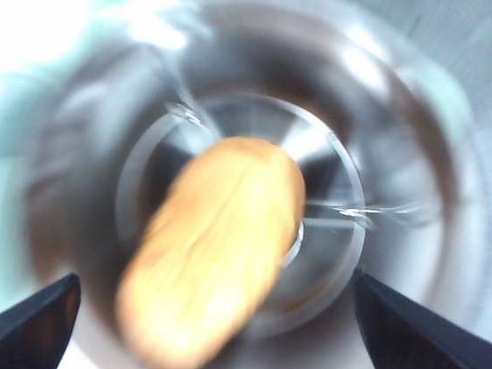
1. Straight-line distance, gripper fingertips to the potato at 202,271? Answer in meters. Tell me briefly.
Measured from the fingertips, the potato at 202,271 is 0.019 m away.
